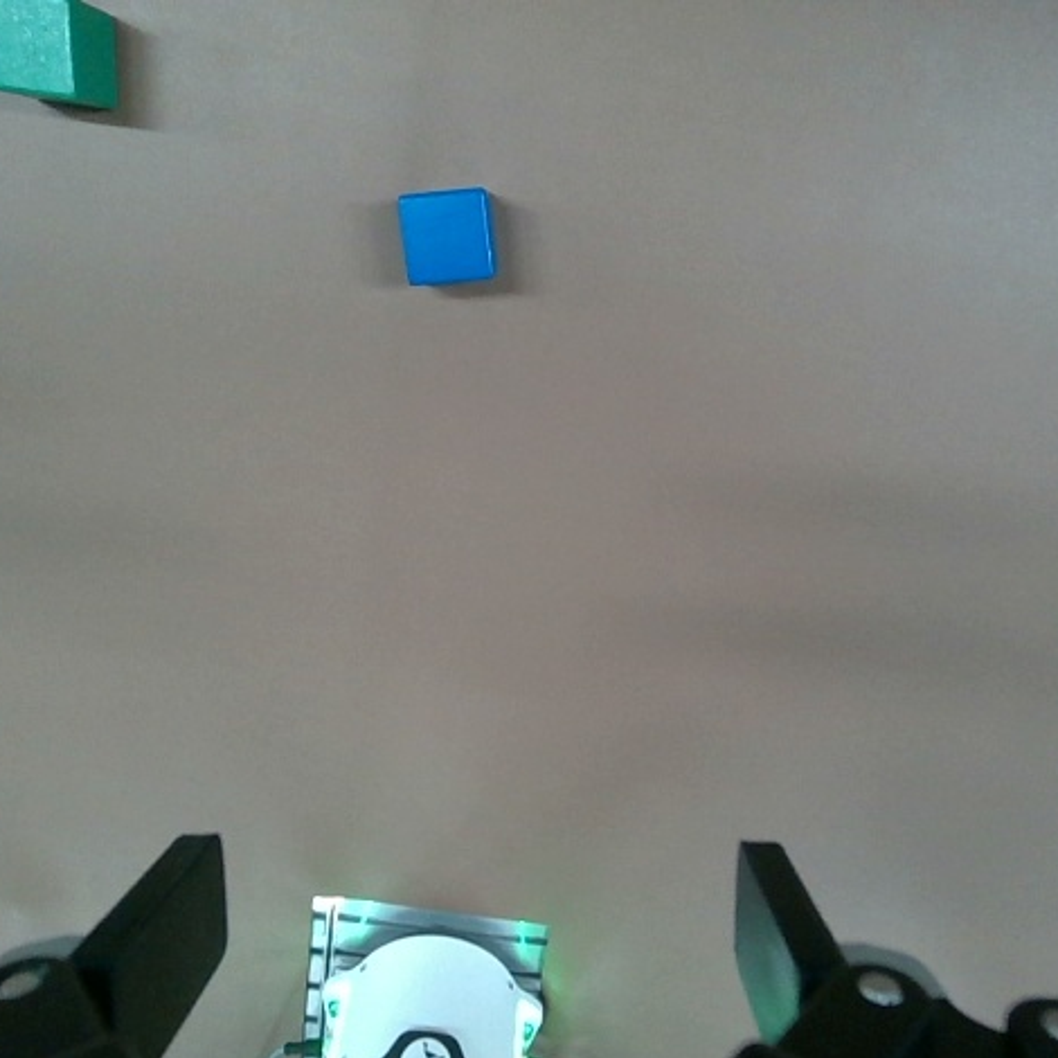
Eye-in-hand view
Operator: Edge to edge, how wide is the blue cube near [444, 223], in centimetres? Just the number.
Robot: 4.9
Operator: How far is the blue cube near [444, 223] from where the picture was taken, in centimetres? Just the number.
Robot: 48.3
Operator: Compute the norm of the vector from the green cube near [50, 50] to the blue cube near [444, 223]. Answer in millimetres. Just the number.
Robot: 224
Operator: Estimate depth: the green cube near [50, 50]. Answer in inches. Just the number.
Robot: 18.0
